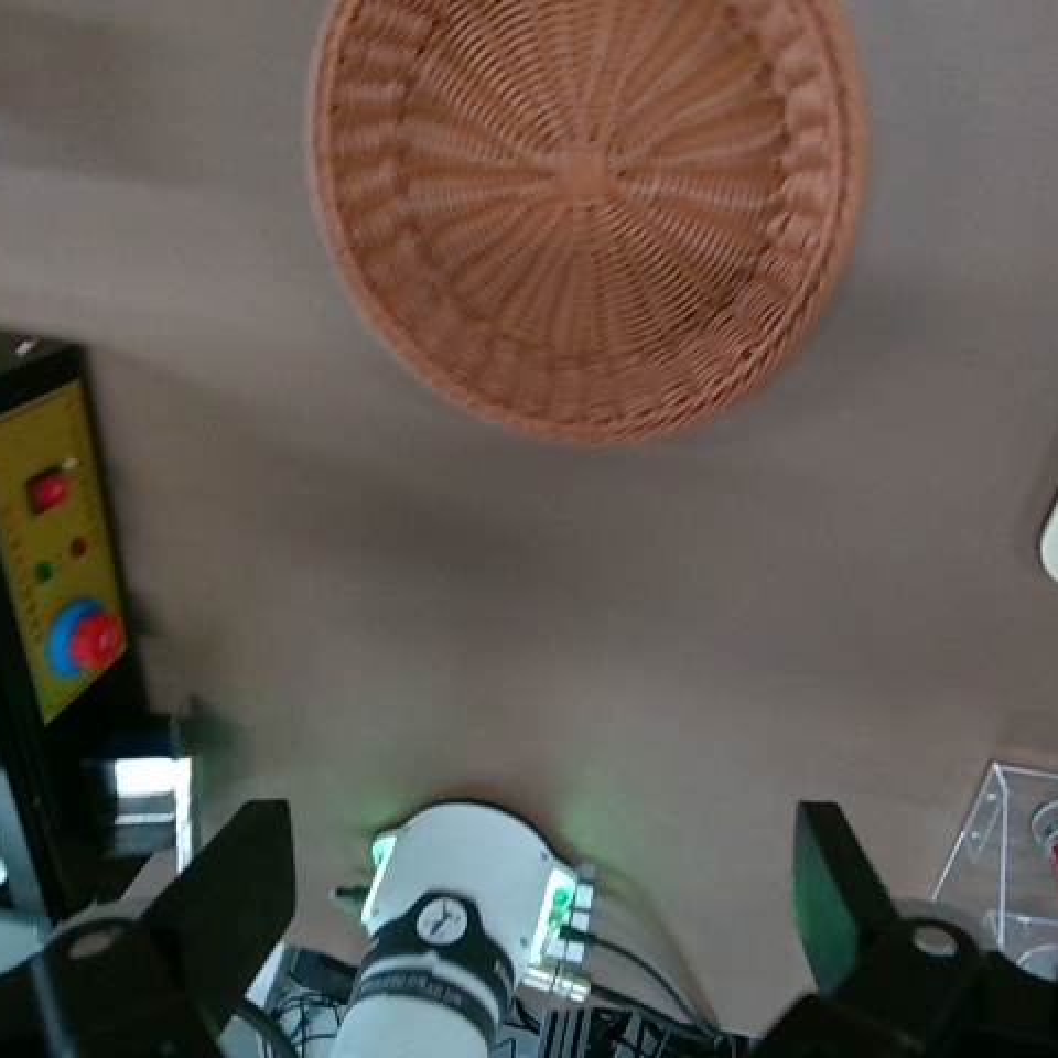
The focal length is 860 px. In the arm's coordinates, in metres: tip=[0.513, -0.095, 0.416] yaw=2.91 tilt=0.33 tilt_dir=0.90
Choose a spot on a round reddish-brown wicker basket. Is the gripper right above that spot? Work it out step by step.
Round reddish-brown wicker basket: pixel (591, 203)
Going straight down, the gripper lands at: (684, 333)
Gap right in the image ≈ -0.057 m
Gap up in the image ≈ 0.075 m
Image right, in the arm's axes = (cos(yaw), sin(yaw)) = (cos(2.91), sin(2.91)) = (-0.973, 0.230)
Image up, in the arm's axes = (-sin(yaw), cos(yaw)) = (-0.230, -0.973)
Move = gap right · image right + gap up · image up = -0.057 · (-0.973, 0.230) + 0.075 · (-0.230, -0.973) = (0.038, -0.086) m
Goal = tip + move = (0.513, -0.095) + (0.038, -0.086) = (0.551, -0.181) m
Length of the move = √(0.038² + (-0.086)²) = 0.094 m
Lined up (within 0.02 m)? 0.094 ≥ 0.02, so no
